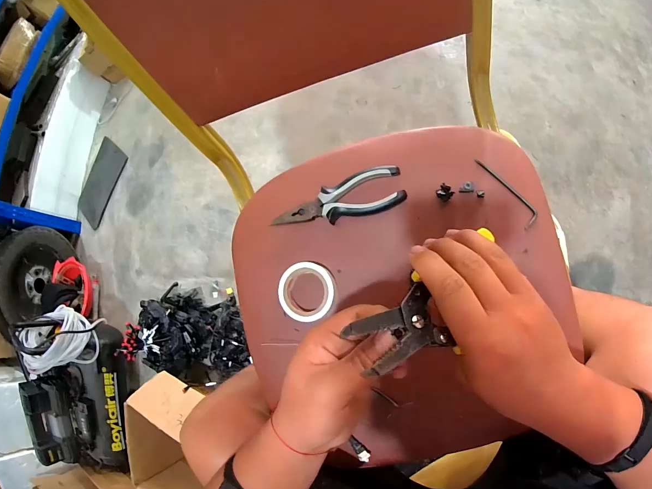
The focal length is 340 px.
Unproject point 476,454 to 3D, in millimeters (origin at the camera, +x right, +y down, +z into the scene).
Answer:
(246, 390, 482)

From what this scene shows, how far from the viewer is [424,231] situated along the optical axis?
355 mm

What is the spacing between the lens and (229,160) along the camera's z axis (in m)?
0.46

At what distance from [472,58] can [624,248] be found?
27.58 inches

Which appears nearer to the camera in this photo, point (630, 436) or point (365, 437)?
point (630, 436)

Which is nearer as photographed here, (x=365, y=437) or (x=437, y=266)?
(x=437, y=266)

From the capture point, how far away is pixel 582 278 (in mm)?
646

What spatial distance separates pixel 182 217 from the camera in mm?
1029

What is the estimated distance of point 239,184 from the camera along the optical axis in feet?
1.60

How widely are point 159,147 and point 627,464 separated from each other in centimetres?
138.2

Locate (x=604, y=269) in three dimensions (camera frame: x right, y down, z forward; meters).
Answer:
(0.688, 0.070, 0.631)

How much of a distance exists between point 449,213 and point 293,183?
186 millimetres

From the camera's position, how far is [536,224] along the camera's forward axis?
313 millimetres

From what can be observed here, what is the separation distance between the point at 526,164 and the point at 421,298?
0.23 m

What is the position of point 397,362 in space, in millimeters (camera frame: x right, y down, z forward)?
(41, 72, 193)

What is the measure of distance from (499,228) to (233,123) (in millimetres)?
929

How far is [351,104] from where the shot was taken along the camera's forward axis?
875mm

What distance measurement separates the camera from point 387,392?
0.34 meters

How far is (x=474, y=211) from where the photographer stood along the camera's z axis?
13.33 inches

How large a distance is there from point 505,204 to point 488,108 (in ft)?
0.51
